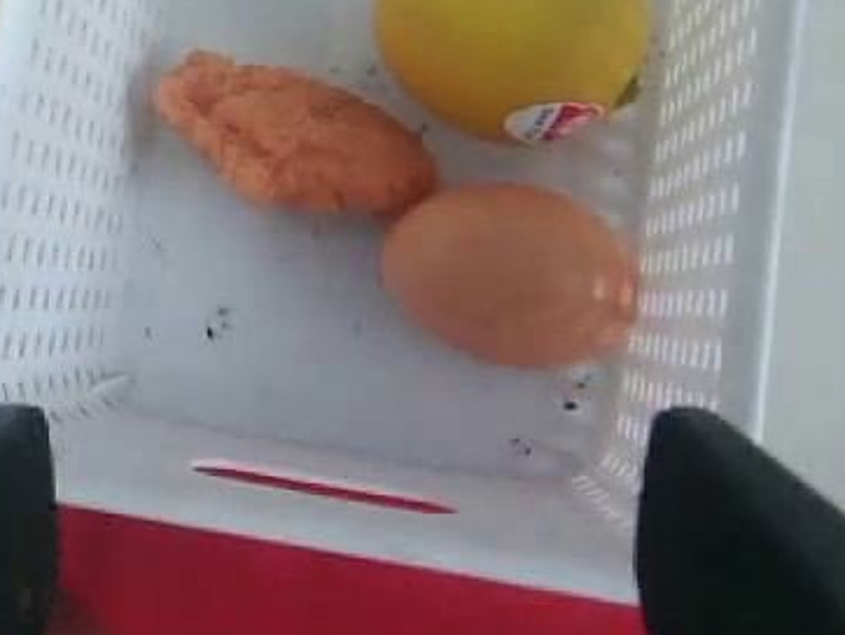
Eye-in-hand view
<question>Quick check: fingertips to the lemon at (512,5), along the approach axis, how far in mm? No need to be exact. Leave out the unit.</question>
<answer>141</answer>
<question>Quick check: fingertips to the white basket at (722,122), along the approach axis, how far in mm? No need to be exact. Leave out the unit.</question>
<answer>115</answer>
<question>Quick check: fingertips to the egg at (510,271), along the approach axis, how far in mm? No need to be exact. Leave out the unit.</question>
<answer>128</answer>
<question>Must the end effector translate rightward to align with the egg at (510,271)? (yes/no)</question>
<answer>yes</answer>
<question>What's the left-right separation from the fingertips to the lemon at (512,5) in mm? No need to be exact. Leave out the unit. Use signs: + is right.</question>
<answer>+37</answer>
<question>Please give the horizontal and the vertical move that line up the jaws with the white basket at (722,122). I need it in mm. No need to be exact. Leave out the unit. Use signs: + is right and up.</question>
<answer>+75, +3</answer>
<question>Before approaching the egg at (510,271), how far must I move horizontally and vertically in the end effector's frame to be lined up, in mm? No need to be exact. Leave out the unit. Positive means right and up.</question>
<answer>+37, -36</answer>
